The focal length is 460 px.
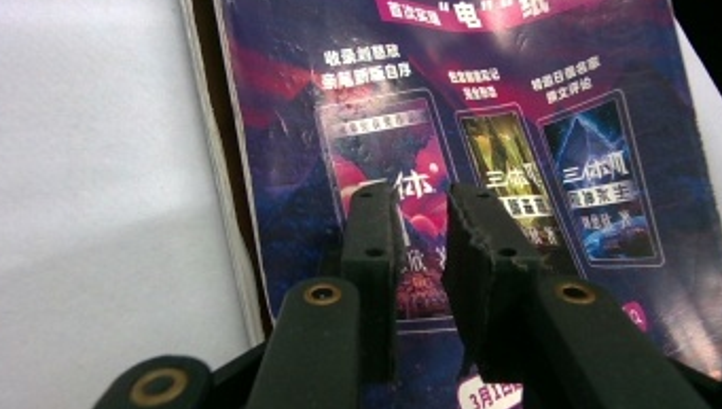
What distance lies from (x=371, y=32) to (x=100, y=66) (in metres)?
0.07

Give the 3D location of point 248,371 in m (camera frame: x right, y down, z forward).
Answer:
(-0.016, 0.023, 0.066)

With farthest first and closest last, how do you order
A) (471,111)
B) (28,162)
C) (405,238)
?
1. (471,111)
2. (405,238)
3. (28,162)

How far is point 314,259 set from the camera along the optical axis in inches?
3.90

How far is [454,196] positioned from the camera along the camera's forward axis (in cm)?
10.2

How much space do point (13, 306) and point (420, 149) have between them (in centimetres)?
9.6

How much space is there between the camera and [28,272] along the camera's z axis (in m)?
0.09

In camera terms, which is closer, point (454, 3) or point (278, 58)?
point (278, 58)

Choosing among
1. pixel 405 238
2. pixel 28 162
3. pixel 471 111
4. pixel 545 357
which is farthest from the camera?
pixel 471 111

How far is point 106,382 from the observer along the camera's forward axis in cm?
8.8

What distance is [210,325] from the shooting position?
0.332ft

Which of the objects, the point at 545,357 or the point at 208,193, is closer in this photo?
the point at 545,357

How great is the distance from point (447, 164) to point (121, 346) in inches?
3.61

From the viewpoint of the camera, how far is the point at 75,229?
9.4 centimetres

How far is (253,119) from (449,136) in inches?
2.44

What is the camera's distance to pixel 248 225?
0.319 feet

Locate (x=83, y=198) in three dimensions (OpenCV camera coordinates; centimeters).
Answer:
(-5.7, -0.1, 9.7)

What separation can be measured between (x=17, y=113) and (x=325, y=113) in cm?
6.4

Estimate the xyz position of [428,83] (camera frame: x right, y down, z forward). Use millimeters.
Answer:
(21, -37, 140)

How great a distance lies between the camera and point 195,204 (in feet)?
0.36

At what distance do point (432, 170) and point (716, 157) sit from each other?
0.32m

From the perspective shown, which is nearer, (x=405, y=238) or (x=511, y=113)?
(x=405, y=238)

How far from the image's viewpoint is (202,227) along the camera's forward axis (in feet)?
0.35
